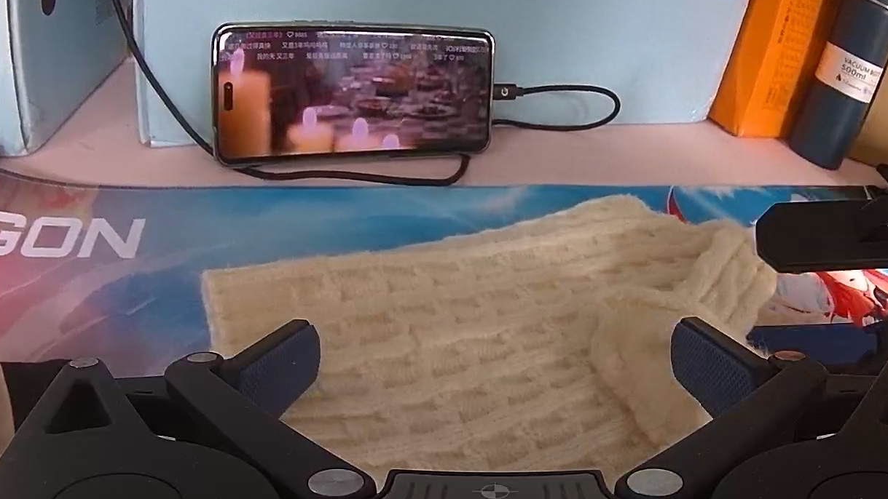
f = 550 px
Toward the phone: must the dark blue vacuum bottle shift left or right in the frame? left
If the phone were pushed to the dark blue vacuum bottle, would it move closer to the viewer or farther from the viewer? farther
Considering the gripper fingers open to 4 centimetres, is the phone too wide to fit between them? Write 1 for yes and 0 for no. 1
